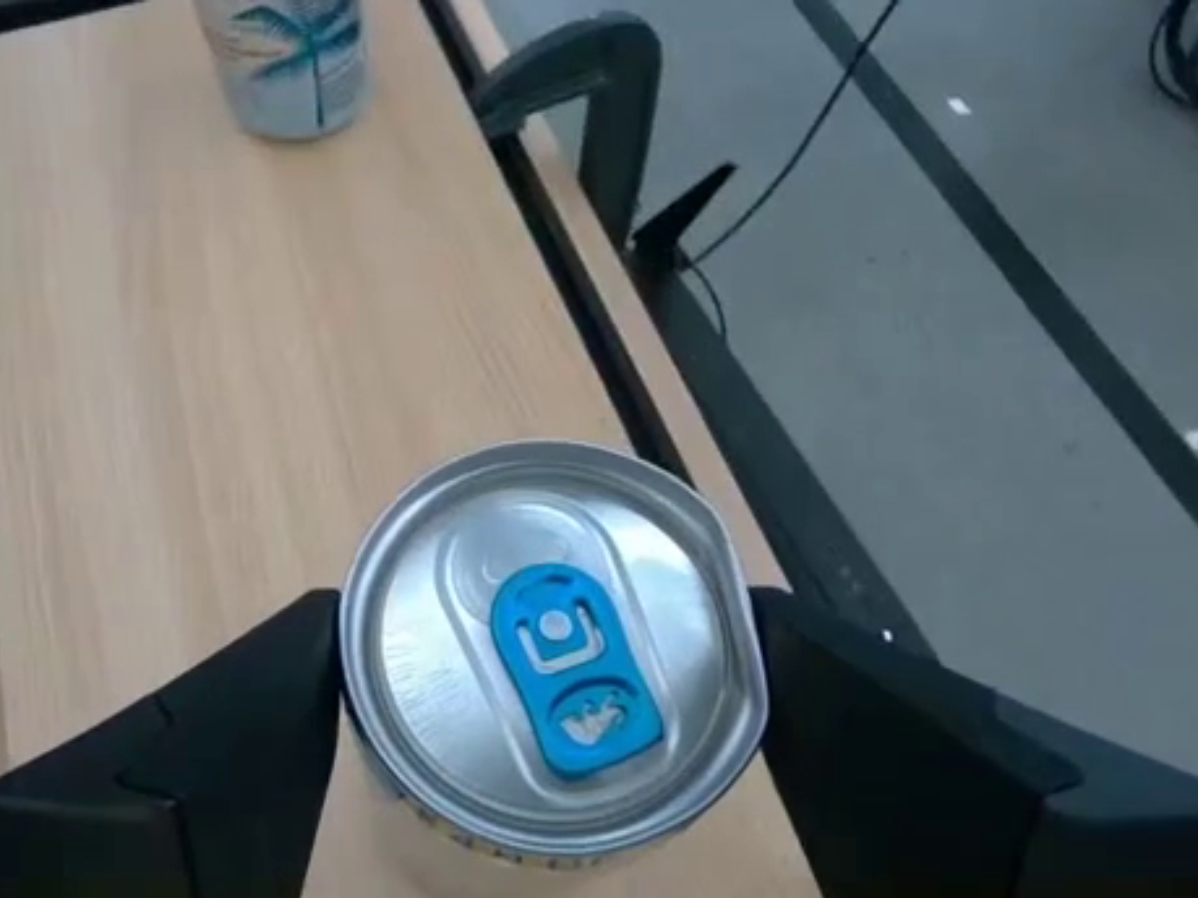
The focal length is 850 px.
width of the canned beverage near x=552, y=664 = 4.8 centimeters
